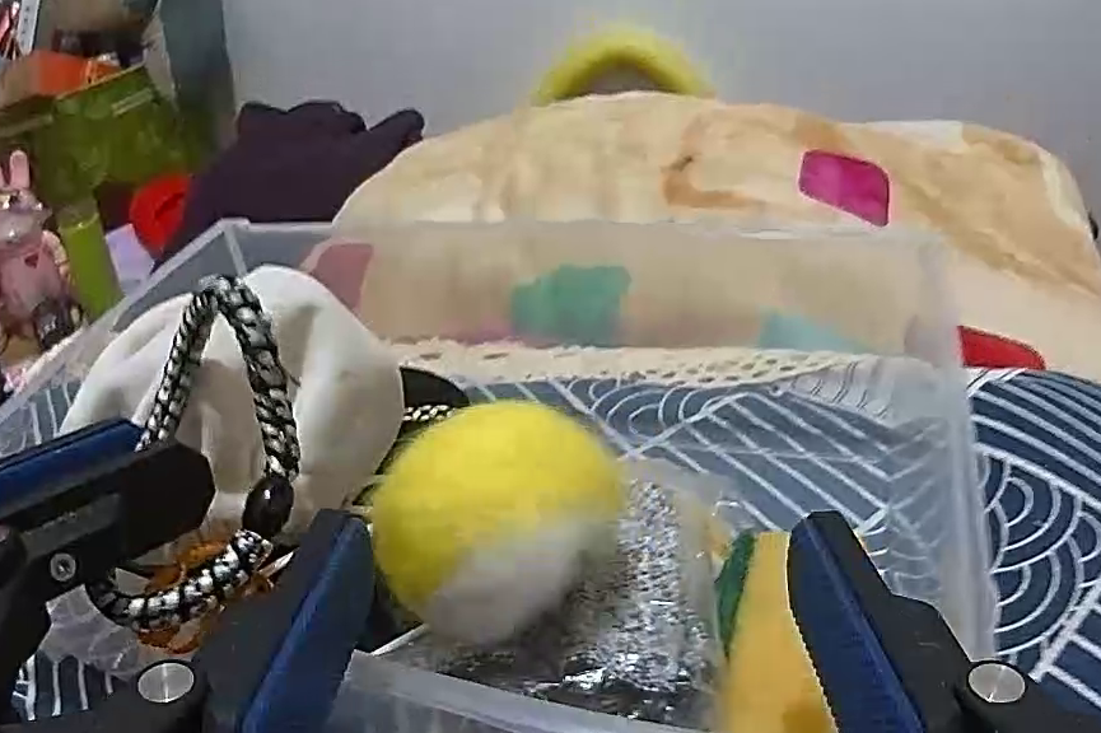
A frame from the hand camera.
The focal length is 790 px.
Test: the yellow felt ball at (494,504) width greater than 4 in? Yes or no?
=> No.
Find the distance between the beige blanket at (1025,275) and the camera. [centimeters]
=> I'd estimate 59 cm.
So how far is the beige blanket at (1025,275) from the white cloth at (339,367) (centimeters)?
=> roughly 60 cm
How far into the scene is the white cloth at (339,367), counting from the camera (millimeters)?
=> Maybe 175 mm.
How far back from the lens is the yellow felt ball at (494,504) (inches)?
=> Looks like 5 in.
